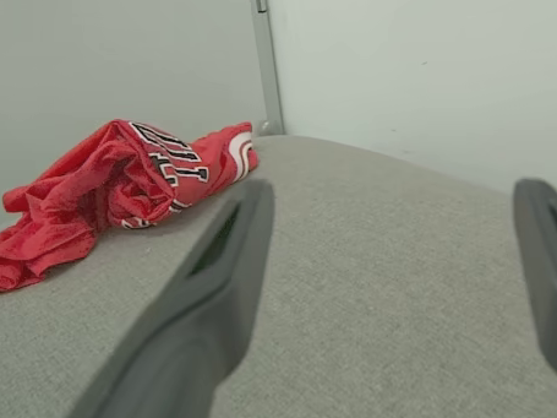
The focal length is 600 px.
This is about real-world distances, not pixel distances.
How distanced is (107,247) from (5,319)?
8.8cm

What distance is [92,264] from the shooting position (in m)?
0.461

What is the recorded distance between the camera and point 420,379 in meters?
0.302

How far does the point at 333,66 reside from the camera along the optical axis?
2.967 feet

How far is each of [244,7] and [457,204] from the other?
605mm

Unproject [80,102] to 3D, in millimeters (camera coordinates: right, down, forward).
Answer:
(-265, -146, 856)

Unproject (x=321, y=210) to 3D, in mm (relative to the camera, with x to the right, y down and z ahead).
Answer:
(35, 1, 488)

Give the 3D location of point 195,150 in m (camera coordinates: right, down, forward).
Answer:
(-0.072, -0.053, 0.550)

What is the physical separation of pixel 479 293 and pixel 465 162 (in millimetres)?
428

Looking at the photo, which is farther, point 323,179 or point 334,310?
point 323,179

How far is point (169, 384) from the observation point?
0.076 metres

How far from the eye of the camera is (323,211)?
487 millimetres

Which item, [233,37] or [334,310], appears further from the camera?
[233,37]

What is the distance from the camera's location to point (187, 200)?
49.1 centimetres

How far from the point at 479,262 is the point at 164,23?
2.145 ft

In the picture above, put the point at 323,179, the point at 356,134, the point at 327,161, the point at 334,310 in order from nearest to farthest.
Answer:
the point at 334,310, the point at 323,179, the point at 327,161, the point at 356,134

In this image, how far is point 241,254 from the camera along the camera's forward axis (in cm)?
9.3

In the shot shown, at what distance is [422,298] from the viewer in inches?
14.27

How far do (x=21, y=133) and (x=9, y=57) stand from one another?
0.321ft

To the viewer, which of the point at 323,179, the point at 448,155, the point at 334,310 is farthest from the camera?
the point at 448,155

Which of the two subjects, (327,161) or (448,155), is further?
(448,155)

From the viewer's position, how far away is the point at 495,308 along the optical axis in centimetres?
34.4

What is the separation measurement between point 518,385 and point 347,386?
3.39 inches
